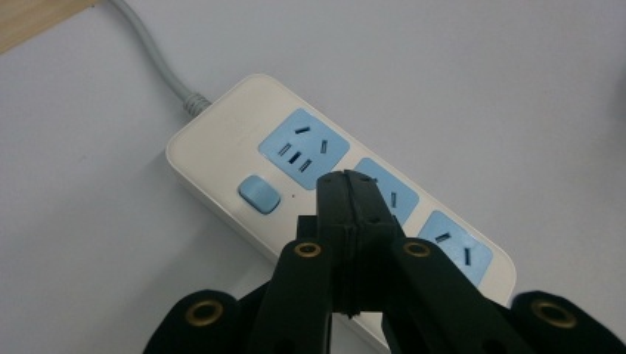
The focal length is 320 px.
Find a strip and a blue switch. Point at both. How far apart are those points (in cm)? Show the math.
Strip: pixel (244, 139), depth ~ 15.4 cm
Blue switch: pixel (260, 195), depth ~ 14.3 cm
Difference in the image plane ~ 2.8 cm
Depth difference = 15.4 - 14.3 = 1.1 cm
Total distance = sqrt(difference in the image plane**2 + depth difference**2) = sqrt(2.8**2 + 1.1**2) = 3.0 cm
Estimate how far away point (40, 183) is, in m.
0.160
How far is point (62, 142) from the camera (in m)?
0.170
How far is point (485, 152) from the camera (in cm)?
21.0
